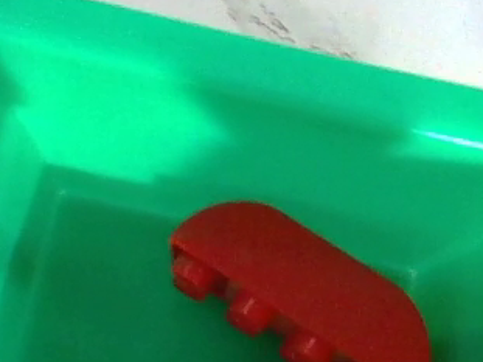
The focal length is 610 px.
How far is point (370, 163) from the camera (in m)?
0.106
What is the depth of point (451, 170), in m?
0.101
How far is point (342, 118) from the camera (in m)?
0.095
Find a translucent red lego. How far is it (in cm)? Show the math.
Pixel: (345, 319)
Edges: (284, 334), (339, 251)
Apparent size = √((339 − 284)² + (334 − 251)²) = 100 px
Physical size ≈ 2.2 cm
Depth = focal length × physical size / apparent size = 610 × 2.2 / 100 = 13.4 cm
